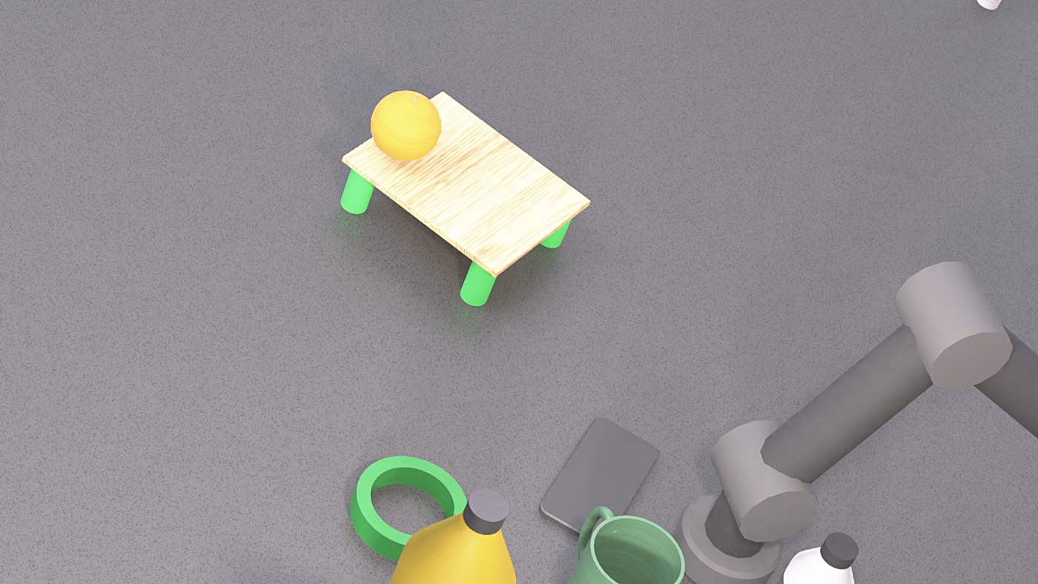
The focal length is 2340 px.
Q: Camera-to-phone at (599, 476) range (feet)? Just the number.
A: 7.0
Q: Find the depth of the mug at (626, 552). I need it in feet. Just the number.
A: 6.6
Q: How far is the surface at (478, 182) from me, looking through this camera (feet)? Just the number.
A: 7.5
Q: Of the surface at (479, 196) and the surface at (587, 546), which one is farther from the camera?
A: surface at (479, 196)
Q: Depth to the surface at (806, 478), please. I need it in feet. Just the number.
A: 6.6
